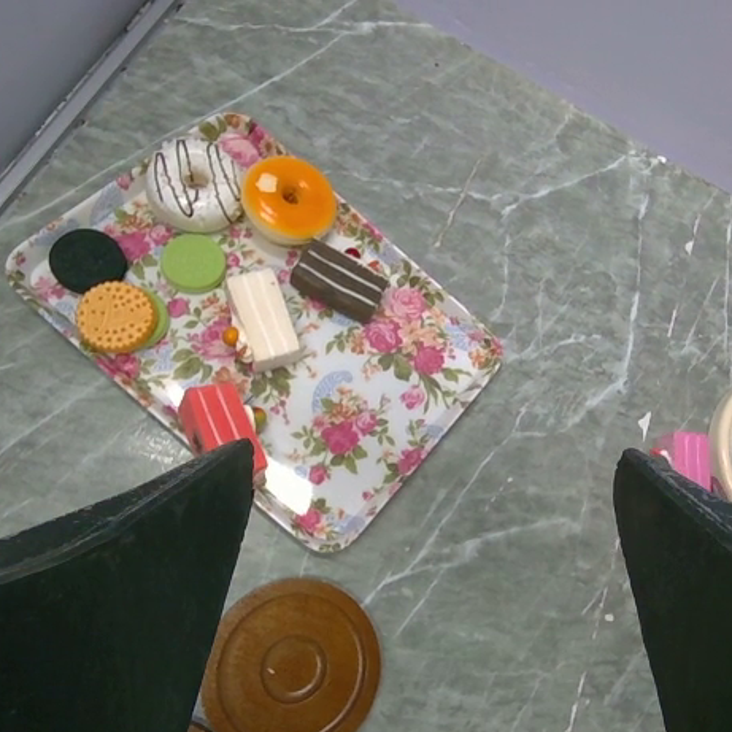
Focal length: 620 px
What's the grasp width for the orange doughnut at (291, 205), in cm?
~6.4 cm.

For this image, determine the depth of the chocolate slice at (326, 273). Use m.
~0.452 m.

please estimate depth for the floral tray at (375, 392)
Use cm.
~46.4 cm.

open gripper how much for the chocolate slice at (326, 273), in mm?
~39 mm.

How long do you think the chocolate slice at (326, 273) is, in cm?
~6.4 cm.

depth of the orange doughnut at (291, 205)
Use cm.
~45.4 cm.

